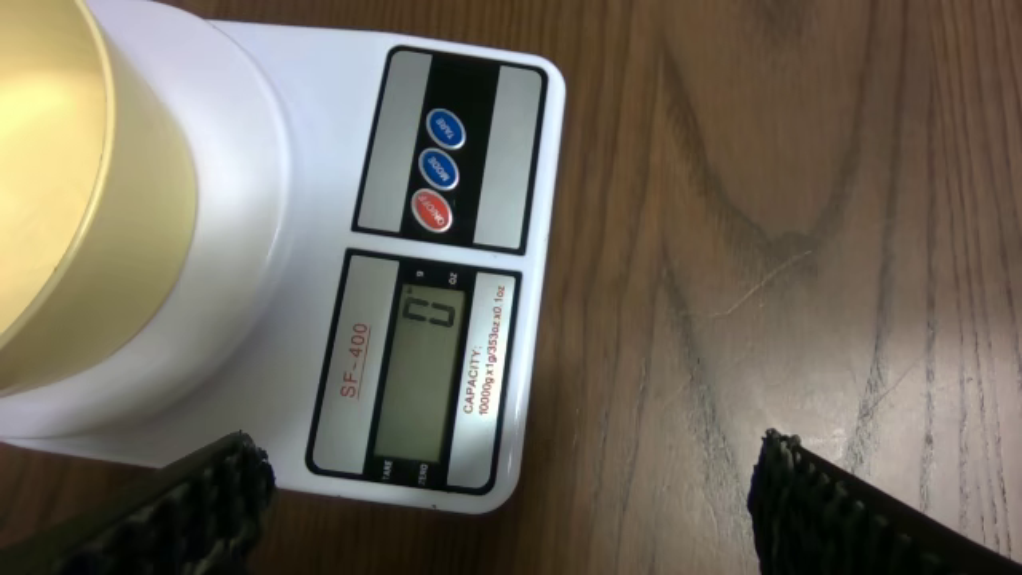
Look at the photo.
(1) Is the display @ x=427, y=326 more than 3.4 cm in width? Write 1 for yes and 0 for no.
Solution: 0
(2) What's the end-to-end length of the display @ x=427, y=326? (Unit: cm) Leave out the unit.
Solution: 5.2
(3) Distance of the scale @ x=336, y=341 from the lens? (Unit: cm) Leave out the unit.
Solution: 15.9
